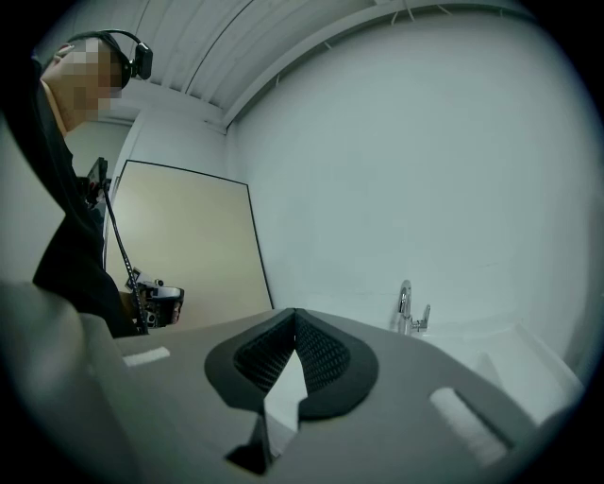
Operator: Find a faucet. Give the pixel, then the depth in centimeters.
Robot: 408,307, 41 centimetres
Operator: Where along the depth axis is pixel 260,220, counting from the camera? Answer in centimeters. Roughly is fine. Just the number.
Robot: 103
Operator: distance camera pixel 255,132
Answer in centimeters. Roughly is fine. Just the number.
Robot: 115
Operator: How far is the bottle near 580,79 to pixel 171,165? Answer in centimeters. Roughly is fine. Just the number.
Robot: Not in this picture
